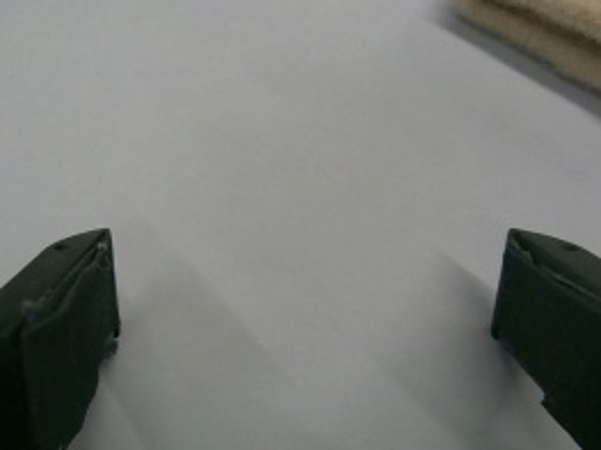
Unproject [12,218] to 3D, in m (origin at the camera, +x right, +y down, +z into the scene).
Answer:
(-0.068, -0.002, 0.113)

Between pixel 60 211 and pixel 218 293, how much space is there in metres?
0.044

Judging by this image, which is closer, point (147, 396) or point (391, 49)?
point (147, 396)

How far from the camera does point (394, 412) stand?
0.096 metres

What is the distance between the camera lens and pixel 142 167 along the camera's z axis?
0.121 meters

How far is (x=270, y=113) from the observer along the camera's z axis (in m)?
0.131

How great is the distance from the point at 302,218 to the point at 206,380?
1.66 inches

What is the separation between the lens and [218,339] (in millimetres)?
102

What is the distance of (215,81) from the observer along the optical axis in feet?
0.447

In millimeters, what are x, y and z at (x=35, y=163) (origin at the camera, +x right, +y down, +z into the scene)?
(-67, -16, 121)

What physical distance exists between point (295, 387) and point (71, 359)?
0.045 m

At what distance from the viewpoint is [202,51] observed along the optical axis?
142 mm

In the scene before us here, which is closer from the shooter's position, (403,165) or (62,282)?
(62,282)

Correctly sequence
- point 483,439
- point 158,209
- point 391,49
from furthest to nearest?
point 391,49 > point 158,209 > point 483,439

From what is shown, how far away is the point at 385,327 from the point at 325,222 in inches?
1.08

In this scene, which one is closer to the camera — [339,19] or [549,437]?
[549,437]

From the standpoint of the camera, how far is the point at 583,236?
11.7 centimetres

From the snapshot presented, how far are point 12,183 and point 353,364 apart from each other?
3.60 inches

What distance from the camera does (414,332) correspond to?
10.4 cm

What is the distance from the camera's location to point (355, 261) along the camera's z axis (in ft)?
0.365

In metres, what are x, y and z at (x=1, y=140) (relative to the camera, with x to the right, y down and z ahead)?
(-0.078, -0.022, 0.123)

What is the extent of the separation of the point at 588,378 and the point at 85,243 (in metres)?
0.077

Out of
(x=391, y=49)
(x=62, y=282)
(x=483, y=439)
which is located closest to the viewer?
(x=62, y=282)
